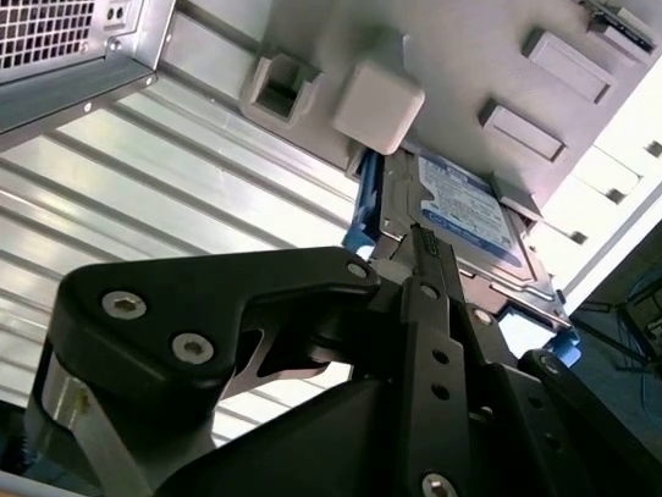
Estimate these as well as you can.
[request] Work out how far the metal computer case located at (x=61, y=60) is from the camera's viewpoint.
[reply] The metal computer case located at (x=61, y=60) has a depth from the camera of 223 millimetres.
